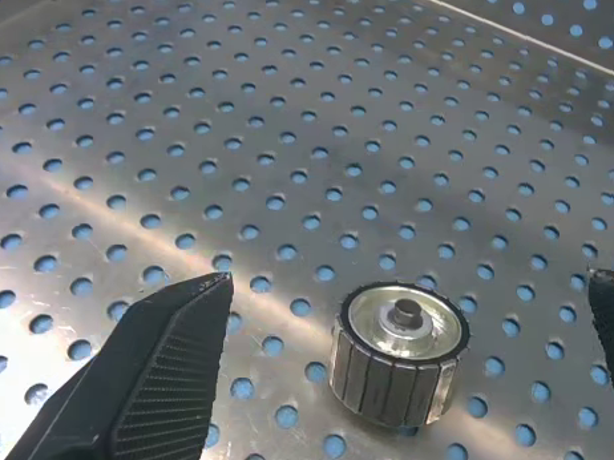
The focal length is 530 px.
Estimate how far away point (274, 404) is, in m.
0.16
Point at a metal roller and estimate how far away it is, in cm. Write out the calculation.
Location: (399, 335)
Opposite edges: (373, 421), (416, 287)
Apparent size = √((416 − 373)² + (421 − 287)²) = 141 px
True size ≈ 4.1 cm
Distance = focal length × true size ÷ apparent size = 530 × 4.1 ÷ 141 = 15.4 cm
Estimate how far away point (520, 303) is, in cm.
19.0
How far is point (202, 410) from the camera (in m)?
0.08
